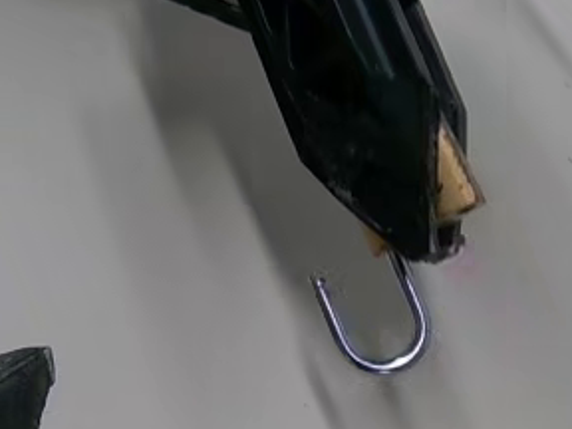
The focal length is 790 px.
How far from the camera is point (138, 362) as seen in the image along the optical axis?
0.541 feet

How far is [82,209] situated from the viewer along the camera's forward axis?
18.4 centimetres

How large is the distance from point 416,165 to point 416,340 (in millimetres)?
57

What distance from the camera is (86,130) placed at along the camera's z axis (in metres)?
0.20

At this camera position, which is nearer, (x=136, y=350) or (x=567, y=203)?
(x=136, y=350)

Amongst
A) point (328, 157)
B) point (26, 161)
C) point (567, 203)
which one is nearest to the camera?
point (328, 157)

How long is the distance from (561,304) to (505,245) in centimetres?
2.1

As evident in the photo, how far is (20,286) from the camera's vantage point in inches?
6.62

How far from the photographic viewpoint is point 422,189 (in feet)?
0.48

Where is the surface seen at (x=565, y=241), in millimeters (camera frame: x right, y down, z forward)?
(76, 8, 216)

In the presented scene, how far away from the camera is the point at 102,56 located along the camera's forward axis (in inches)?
8.42

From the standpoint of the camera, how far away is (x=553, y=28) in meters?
0.27

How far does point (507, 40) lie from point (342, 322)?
12.6cm

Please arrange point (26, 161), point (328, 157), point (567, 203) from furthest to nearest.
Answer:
point (567, 203)
point (26, 161)
point (328, 157)

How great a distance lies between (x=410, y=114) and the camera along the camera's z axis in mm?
143

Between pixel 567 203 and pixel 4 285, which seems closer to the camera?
pixel 4 285

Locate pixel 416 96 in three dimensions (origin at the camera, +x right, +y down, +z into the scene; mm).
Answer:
(23, -21, 143)

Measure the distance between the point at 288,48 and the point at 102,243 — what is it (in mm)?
62

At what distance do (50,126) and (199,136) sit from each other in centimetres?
3.8

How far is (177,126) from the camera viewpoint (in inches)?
8.11

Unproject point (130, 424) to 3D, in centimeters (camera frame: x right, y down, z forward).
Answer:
(-3.2, 4.3, 15.6)

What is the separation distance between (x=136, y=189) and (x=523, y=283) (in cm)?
10.1
